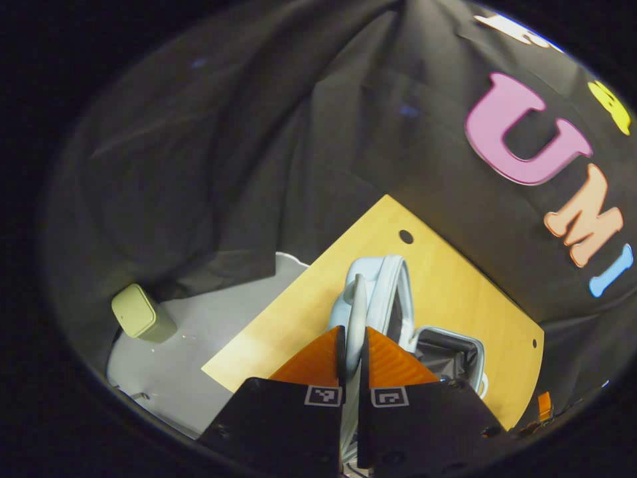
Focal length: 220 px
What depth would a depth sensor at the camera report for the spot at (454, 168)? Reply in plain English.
The spot at (454, 168) is at a depth of 473 millimeters.
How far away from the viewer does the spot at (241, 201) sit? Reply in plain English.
From the lens, the spot at (241, 201) is about 751 millimeters away.
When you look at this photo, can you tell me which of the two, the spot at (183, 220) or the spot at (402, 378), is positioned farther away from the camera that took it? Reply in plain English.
As for the spot at (183, 220) and the spot at (402, 378), the farther away is the spot at (183, 220).
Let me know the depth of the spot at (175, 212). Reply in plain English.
In this image, the depth of the spot at (175, 212) is roughly 551 millimeters.
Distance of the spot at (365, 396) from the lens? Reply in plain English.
From where the picture was taken, the spot at (365, 396) is about 61 millimeters away.
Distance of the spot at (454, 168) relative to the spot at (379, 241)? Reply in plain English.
distance from the spot at (379, 241) to the spot at (454, 168) is roughly 325 millimeters
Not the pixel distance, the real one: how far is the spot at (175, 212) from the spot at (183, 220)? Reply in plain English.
From the spot at (175, 212) to the spot at (183, 220) it is 57 millimeters.
